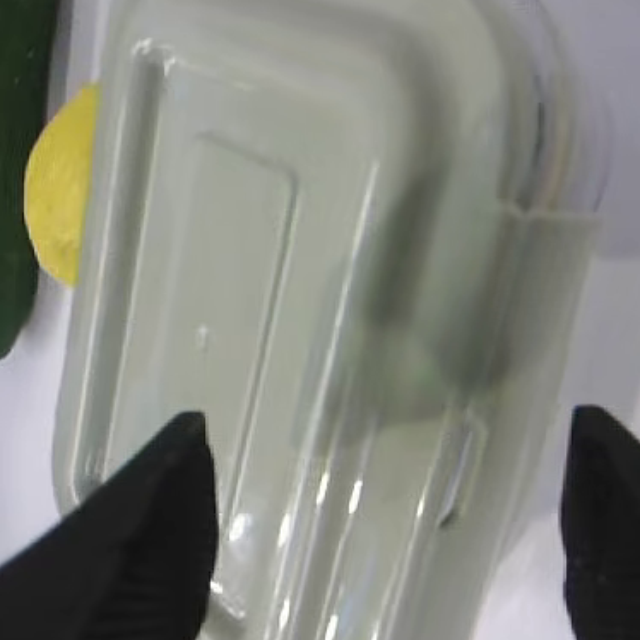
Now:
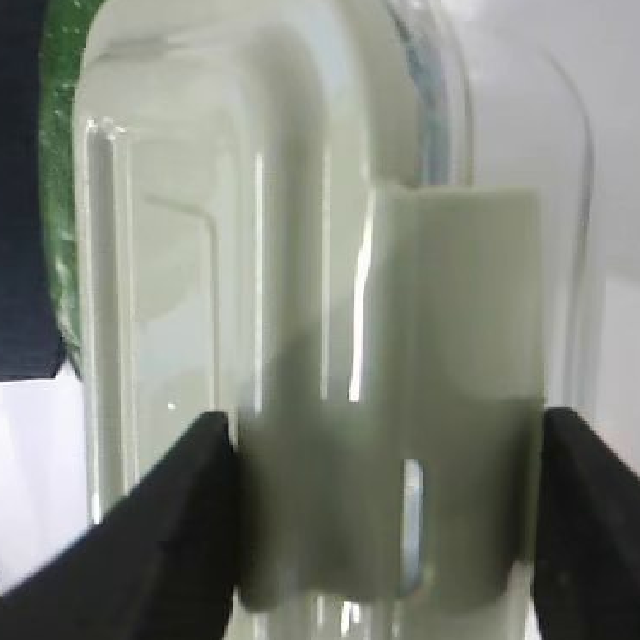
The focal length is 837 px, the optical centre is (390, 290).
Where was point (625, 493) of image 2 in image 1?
on the gripper
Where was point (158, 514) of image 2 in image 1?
on the gripper
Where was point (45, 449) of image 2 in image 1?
out of view
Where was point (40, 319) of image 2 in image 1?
out of view
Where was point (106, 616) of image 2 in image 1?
on the gripper
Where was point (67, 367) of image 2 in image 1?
out of view
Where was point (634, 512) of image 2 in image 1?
on the gripper
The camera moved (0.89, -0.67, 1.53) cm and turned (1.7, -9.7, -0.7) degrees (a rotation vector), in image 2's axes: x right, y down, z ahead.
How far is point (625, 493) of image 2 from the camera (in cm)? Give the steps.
In image 1: it moves with the camera, so can't triangulate
Depth ≈ 9.2 cm
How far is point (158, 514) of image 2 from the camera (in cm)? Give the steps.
In image 1: it moves with the camera, so can't triangulate
Depth ≈ 8.8 cm
